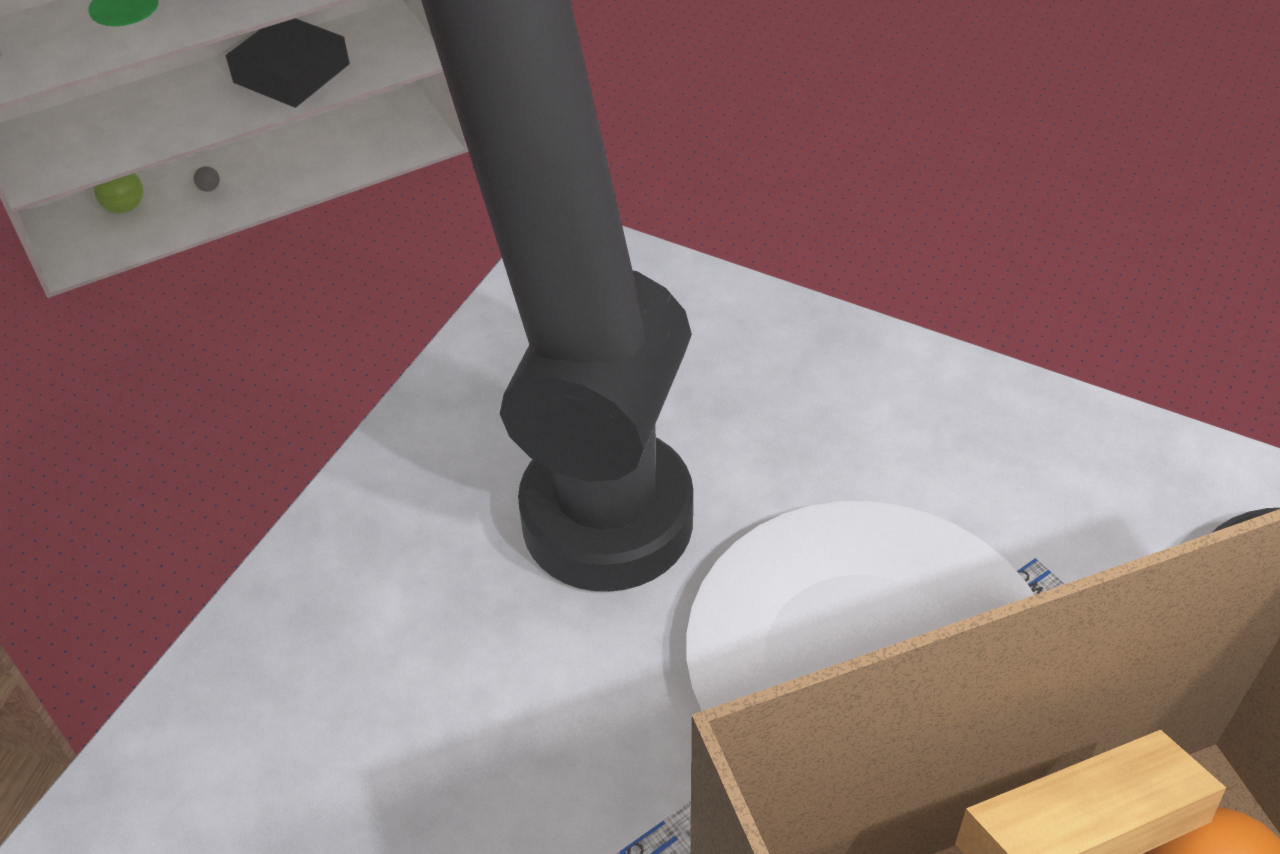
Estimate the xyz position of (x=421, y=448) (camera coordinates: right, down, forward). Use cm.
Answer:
(-13.7, 1.3, 89.5)

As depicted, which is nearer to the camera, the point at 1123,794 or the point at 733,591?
the point at 1123,794

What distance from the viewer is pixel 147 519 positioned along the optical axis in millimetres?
1990

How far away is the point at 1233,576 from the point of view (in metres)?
0.60

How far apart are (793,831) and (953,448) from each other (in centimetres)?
33.3

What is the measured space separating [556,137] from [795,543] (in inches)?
12.30

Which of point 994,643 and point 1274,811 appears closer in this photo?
point 994,643

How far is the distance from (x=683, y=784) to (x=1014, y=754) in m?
0.18

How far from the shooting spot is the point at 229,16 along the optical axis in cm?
215.6

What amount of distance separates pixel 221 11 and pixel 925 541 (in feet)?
5.62

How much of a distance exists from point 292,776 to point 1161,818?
431 mm

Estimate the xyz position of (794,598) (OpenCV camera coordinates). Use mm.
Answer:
(88, 97, 811)

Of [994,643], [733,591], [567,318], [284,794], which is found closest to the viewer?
[994,643]

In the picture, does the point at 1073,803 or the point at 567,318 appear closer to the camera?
the point at 1073,803

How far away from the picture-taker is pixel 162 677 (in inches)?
31.15

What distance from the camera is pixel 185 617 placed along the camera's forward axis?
1.88m

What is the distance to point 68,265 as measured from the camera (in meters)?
2.32

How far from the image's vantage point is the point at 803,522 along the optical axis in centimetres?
83.0

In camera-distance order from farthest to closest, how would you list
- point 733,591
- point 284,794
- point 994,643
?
point 733,591 > point 284,794 > point 994,643

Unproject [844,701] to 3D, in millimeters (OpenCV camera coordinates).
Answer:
(79, 106, 549)

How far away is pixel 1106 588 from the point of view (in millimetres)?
561

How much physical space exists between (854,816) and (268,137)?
2.15 meters

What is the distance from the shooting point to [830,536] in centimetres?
82.8
